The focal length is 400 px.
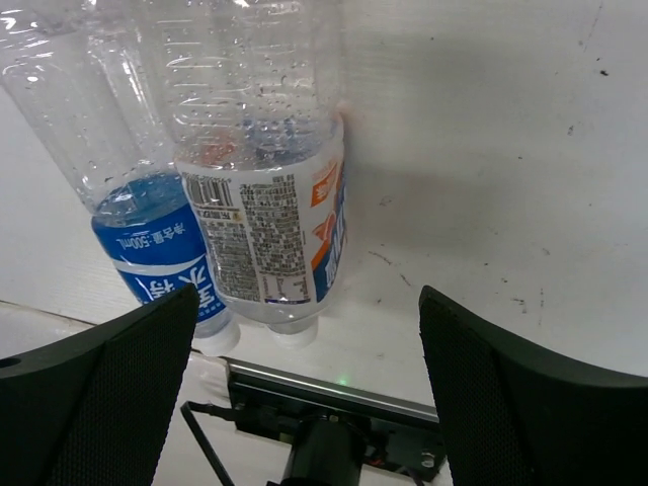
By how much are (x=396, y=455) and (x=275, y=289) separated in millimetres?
270

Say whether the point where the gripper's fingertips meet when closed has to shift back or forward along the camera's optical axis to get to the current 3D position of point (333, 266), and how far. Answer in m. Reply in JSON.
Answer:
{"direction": "forward", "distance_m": 0.038}

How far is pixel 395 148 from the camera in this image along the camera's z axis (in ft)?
0.63

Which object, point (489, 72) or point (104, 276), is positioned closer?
point (489, 72)

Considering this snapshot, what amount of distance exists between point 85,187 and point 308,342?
0.18m

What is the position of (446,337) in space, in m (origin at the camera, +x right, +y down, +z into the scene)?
(0.035, 0.025, 0.114)

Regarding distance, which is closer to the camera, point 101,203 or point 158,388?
point 158,388

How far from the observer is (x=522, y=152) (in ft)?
0.59

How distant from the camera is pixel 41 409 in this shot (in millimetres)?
67

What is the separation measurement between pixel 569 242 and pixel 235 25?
0.19 m

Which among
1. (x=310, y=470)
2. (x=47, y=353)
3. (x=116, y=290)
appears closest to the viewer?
(x=47, y=353)

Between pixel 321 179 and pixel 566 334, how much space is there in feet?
0.61

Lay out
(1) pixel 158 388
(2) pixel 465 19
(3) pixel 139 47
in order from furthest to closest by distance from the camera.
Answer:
1. (3) pixel 139 47
2. (2) pixel 465 19
3. (1) pixel 158 388

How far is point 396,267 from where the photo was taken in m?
0.24

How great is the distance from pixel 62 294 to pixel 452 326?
1.174 ft

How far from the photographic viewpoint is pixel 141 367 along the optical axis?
4.05 inches

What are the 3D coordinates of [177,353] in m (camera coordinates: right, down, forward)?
(-0.048, 0.034, 0.128)

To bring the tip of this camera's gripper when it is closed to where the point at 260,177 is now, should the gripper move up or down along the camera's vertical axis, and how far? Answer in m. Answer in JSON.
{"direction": "up", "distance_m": 0.043}

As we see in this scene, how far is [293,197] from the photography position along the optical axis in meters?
0.15

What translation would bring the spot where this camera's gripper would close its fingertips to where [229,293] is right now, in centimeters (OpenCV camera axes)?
(-3.9, 0.5, 4.1)

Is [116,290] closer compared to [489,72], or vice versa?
[489,72]

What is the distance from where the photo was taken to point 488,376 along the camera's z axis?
0.08 meters

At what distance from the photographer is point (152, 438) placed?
0.11 meters

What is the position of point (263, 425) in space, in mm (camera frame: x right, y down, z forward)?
(-61, 178, 397)

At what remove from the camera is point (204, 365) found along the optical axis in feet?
1.15

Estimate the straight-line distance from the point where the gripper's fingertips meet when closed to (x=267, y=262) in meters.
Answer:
0.03

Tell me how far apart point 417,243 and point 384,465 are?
27.0cm
